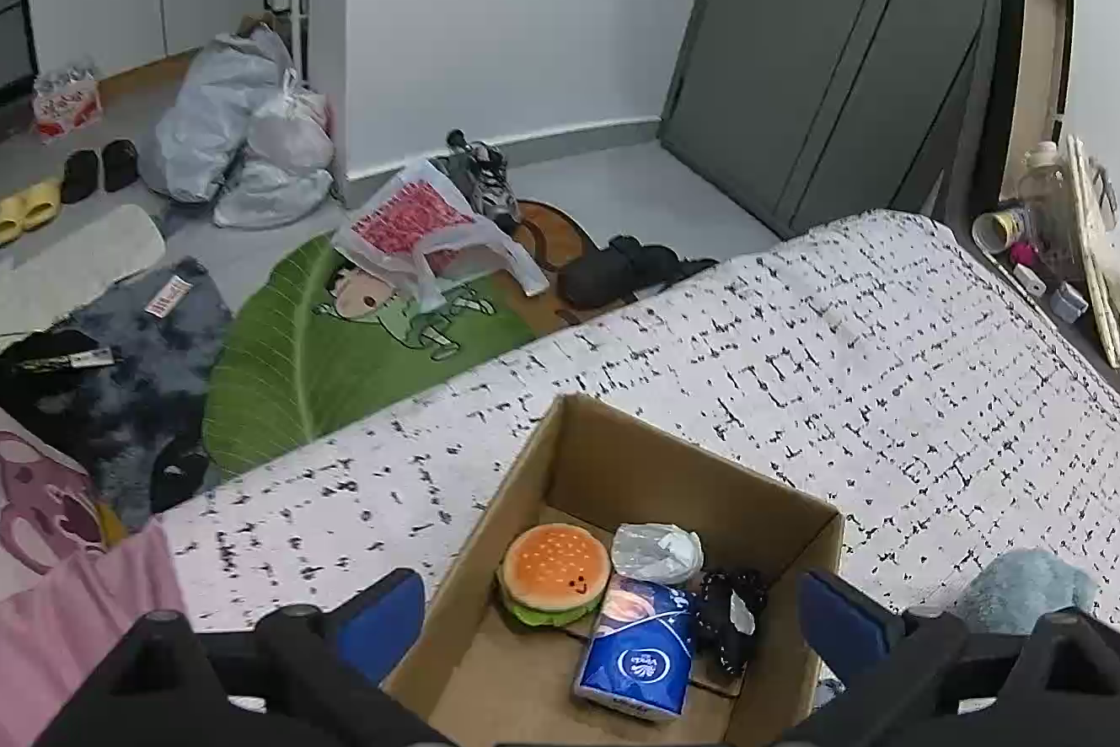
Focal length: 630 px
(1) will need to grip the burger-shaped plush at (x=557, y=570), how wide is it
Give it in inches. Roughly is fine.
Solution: 2 inches
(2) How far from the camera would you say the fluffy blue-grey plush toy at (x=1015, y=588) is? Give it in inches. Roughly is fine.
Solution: 12 inches
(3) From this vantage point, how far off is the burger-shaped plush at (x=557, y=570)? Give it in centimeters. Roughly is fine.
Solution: 30 centimeters
